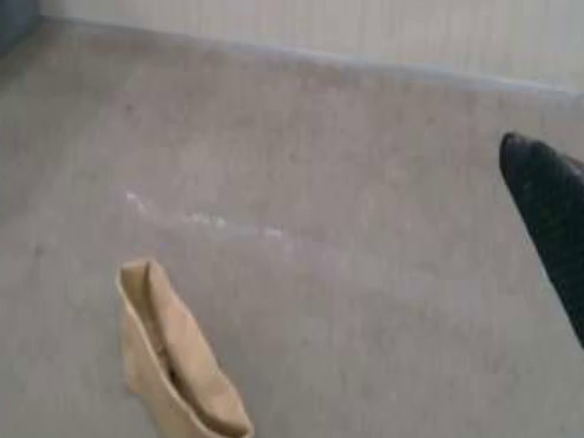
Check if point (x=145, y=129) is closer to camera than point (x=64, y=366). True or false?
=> False
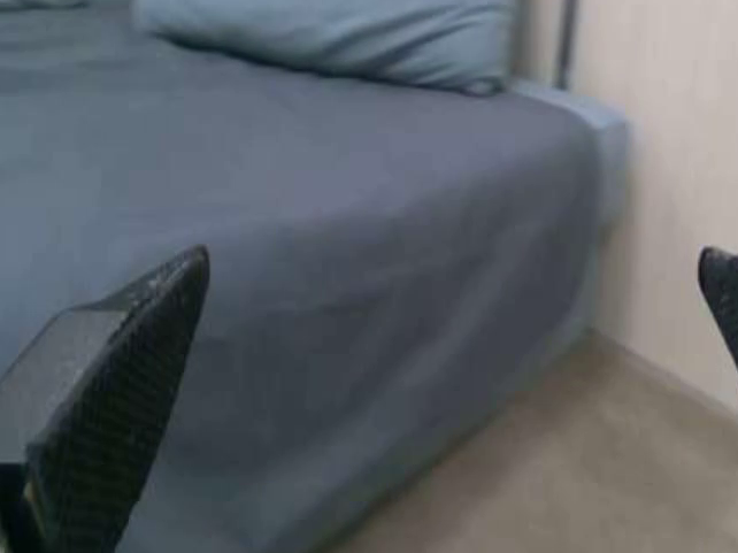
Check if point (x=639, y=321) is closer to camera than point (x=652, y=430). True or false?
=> False
